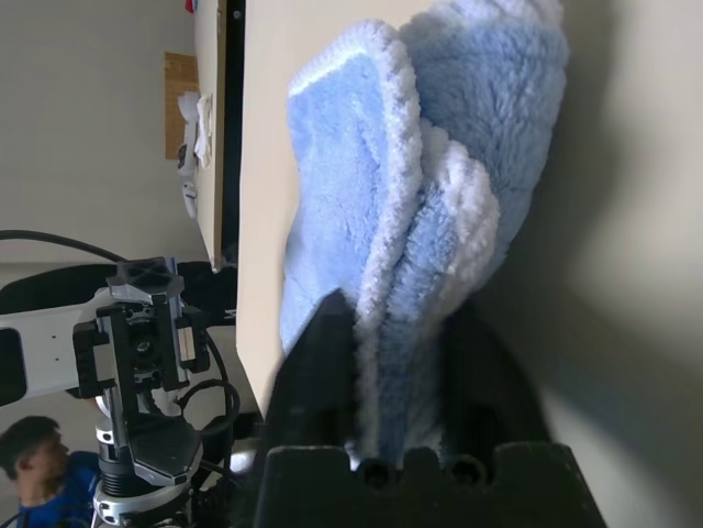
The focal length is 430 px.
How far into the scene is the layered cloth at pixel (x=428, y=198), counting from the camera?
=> 9.7 cm
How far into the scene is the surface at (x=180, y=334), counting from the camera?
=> 25.6 cm
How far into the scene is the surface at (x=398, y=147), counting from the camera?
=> 9.7 cm
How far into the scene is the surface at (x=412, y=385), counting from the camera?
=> 10.3 cm
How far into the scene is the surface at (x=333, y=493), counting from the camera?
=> 6.2 cm
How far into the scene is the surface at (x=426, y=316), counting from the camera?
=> 9.9 cm
